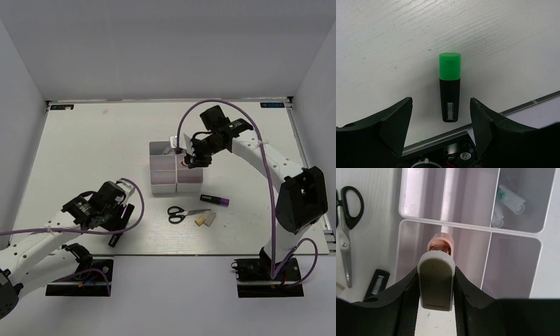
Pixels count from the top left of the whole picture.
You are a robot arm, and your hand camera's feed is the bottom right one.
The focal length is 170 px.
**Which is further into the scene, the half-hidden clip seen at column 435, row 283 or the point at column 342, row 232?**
point at column 342, row 232

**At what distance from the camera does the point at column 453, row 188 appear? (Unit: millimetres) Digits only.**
267

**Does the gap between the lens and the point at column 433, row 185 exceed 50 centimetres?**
nope

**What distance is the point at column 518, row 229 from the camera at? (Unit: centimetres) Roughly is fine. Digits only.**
19

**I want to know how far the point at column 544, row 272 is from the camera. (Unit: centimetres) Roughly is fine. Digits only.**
34

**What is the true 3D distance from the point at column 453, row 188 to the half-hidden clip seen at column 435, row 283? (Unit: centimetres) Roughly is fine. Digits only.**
19

